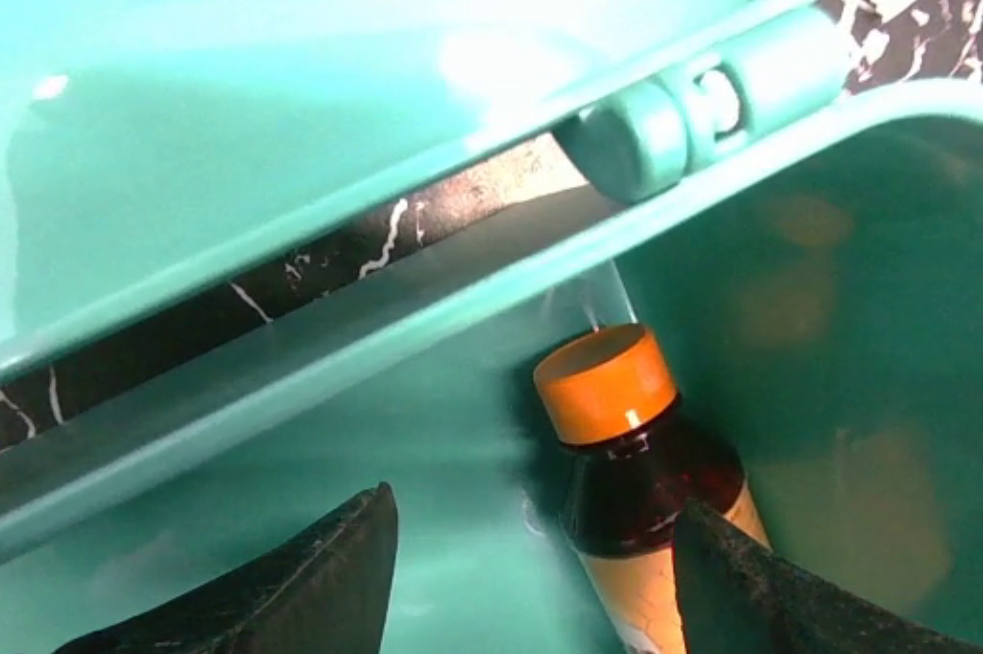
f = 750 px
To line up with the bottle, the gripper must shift right.
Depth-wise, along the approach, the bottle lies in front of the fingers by 26 mm.
